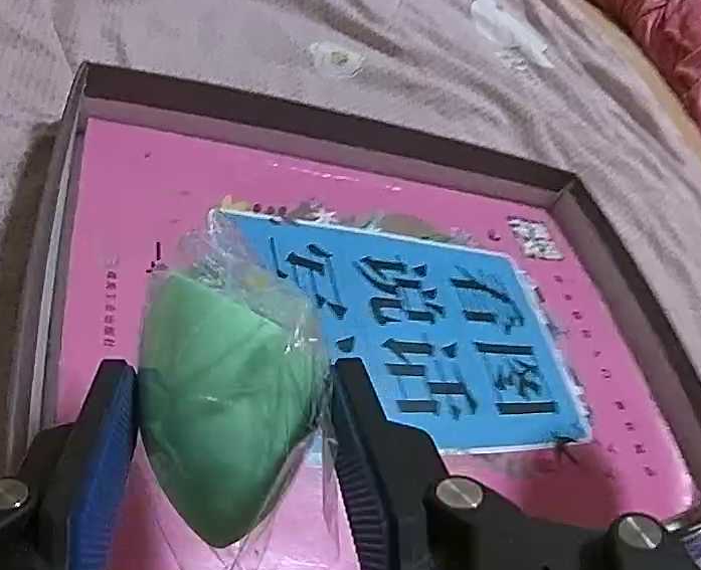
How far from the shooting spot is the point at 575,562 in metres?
0.074

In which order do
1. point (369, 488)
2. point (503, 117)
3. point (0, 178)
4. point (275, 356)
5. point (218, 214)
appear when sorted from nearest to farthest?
point (369, 488) < point (275, 356) < point (0, 178) < point (218, 214) < point (503, 117)

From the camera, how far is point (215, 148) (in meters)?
0.284

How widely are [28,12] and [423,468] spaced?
0.315 metres

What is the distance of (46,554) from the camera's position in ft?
0.216

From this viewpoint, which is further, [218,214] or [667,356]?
[667,356]

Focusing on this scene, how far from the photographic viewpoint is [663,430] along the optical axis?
29.0 centimetres

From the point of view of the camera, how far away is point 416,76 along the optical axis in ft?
1.316

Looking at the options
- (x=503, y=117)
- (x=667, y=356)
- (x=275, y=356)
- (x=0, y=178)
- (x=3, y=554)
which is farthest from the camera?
(x=503, y=117)

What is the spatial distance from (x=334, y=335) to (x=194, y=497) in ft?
0.450

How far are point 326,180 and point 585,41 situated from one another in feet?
1.672

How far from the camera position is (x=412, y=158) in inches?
13.13

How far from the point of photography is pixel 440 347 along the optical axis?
0.862 ft

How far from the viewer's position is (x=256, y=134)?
294 millimetres

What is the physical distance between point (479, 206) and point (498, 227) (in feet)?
0.056

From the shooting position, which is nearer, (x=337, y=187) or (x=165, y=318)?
(x=165, y=318)

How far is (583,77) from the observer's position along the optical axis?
0.596 meters

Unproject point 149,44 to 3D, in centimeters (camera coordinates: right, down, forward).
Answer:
(-10.9, -13.3, 31.1)

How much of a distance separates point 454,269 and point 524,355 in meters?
0.055

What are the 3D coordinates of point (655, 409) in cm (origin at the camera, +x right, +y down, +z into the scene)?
(16.5, 6.9, 29.9)

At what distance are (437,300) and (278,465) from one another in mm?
183

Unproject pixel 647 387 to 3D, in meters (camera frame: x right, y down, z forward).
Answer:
(0.163, 0.058, 0.308)

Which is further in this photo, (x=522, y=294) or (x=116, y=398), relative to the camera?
(x=522, y=294)
